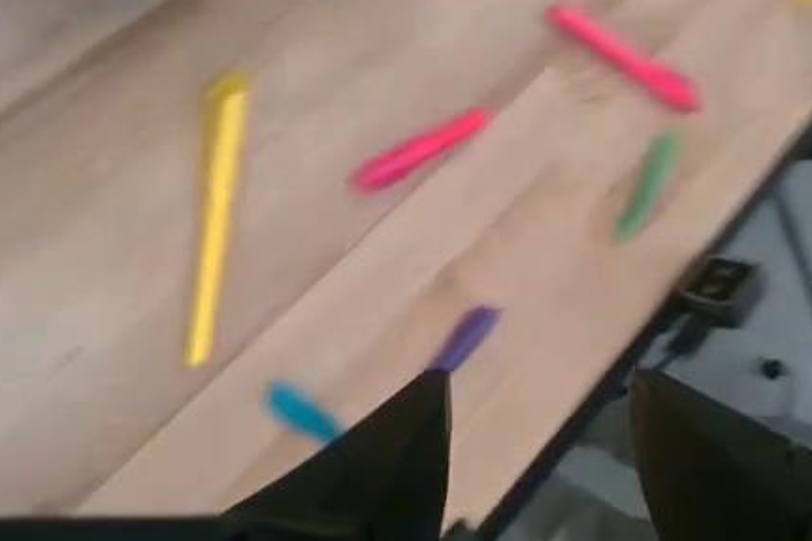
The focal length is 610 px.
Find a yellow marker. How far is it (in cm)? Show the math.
Location: (230, 89)
Edges: (207, 356), (229, 74)
Span in pixels = sqrt((229 - 207)^2 + (356 - 74)^2) = 283 px
Actual span ≈ 13.2 cm
Distance = focal length * actual span / span in pixels = 610 * 13.2 / 283 = 28.5 cm
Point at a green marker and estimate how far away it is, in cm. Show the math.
Location: (662, 157)
Edges: (630, 238), (672, 134)
Span in pixels = sqrt((672 - 630)^2 + (238 - 134)^2) = 112 px
Actual span ≈ 8.3 cm
Distance = focal length * actual span / span in pixels = 610 * 8.3 / 112 = 45.2 cm
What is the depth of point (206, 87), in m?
0.274
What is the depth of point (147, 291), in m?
0.276
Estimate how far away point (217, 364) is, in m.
0.298
